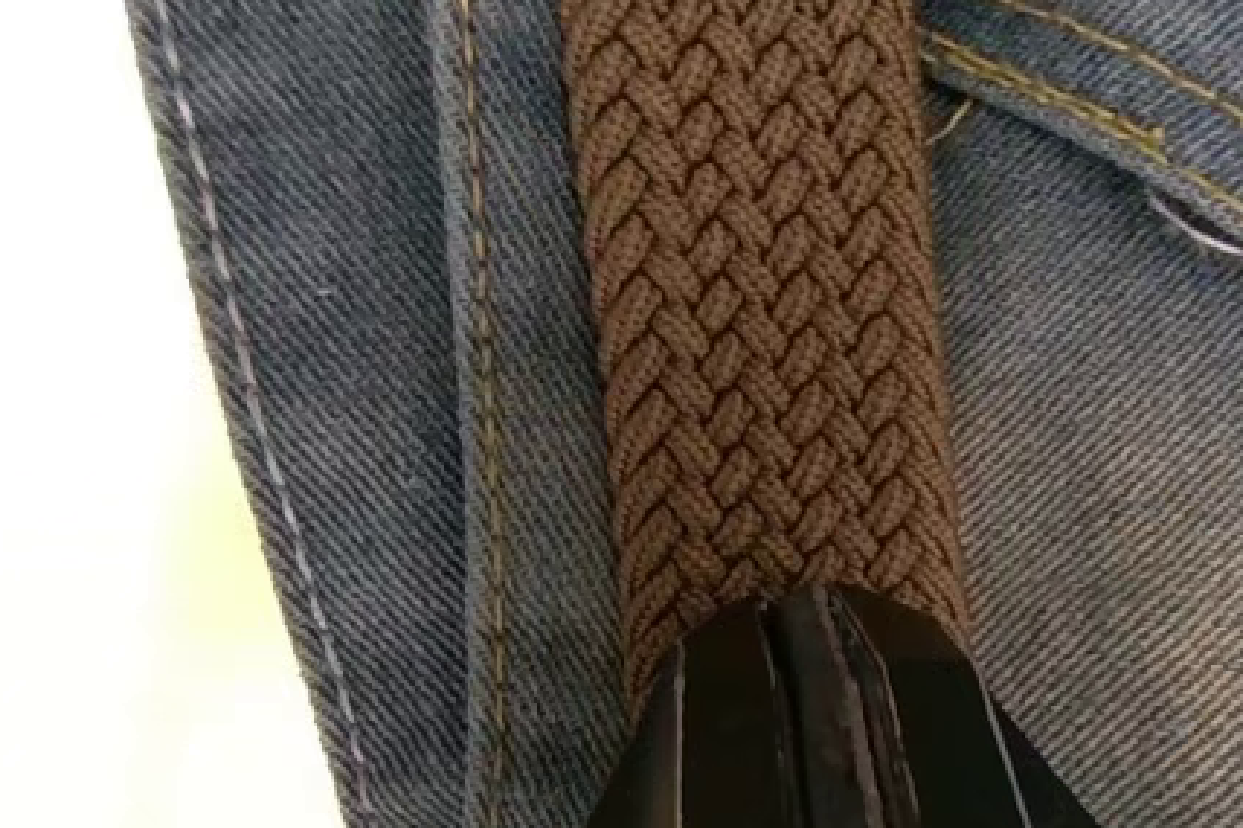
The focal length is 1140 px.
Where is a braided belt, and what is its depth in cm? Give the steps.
Location: (765, 277)
Opposite edges: (592, 298), (930, 263)
Size in pixels = sqrt((930 - 592)^2 + (298 - 263)^2) = 340 px
True size ≈ 2.7 cm
Distance from the camera = focal length * true size / size in pixels = 1140 * 2.7 / 340 = 9.1 cm
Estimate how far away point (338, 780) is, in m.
0.090
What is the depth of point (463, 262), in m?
0.089
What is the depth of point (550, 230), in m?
0.090
